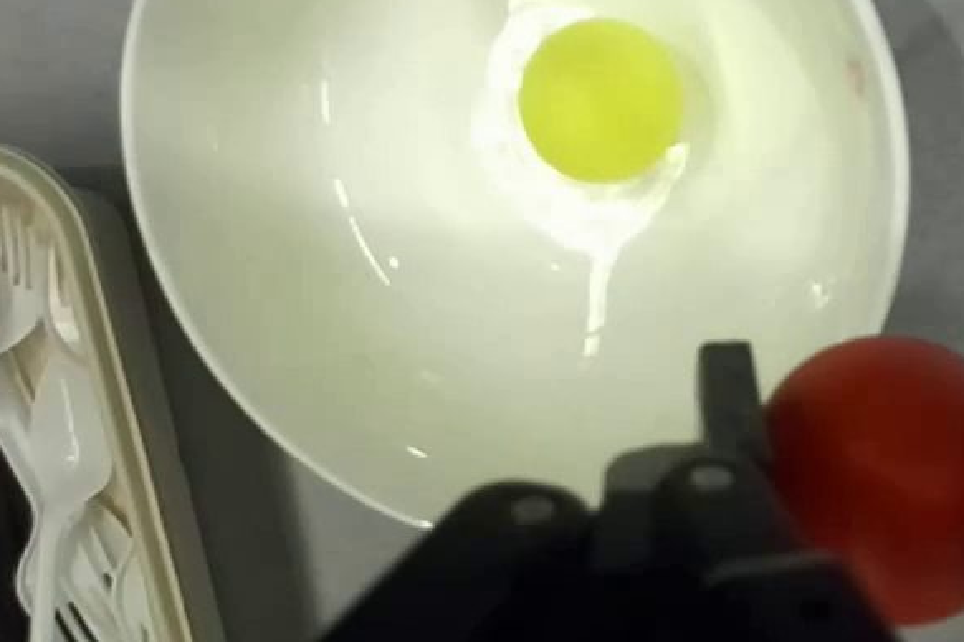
Edge to edge, the yellow ball @ (x=601, y=101) spans 1.6 in.
Going straight from the yellow ball @ (x=601, y=101) to the white bowl @ (x=341, y=80) covers 3.1 in.
Seen from the camera, the red ball @ (x=906, y=493) lies at a depth of 6.0 in.
